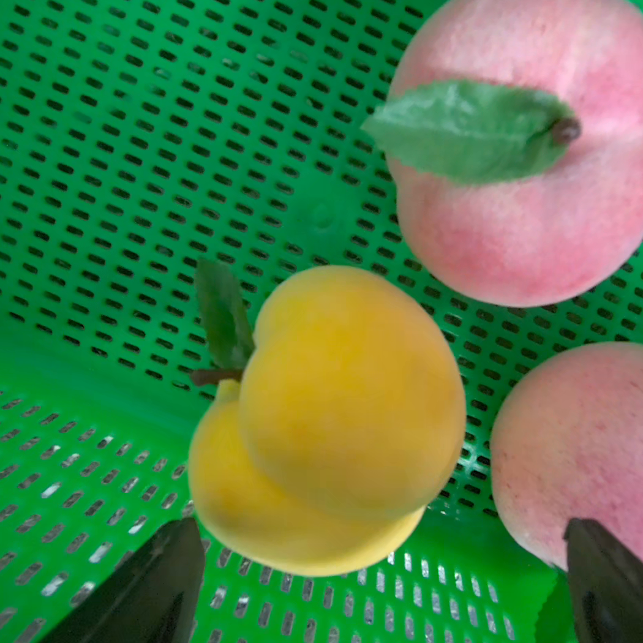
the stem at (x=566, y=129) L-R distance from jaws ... 4.1 centimeters right
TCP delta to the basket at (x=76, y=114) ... 11.9 centimeters left / 7.8 centimeters up / 11.3 centimeters forward
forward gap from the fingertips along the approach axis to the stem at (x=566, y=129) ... 3.5 centimeters
